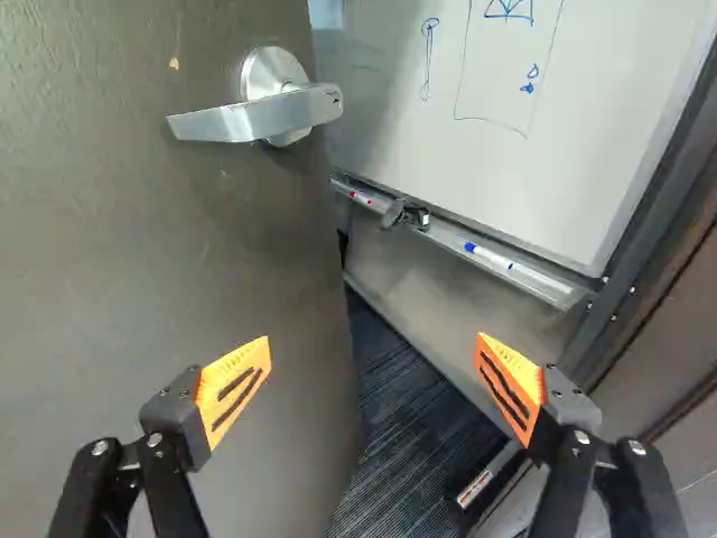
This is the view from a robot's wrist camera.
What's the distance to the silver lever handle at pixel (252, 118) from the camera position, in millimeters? 190
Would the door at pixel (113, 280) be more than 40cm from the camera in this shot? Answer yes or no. no
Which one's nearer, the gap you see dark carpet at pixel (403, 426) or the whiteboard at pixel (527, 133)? whiteboard
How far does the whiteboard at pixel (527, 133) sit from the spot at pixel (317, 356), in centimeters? 56.0
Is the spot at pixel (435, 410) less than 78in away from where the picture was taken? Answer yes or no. yes
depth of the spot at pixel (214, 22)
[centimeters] 20.6
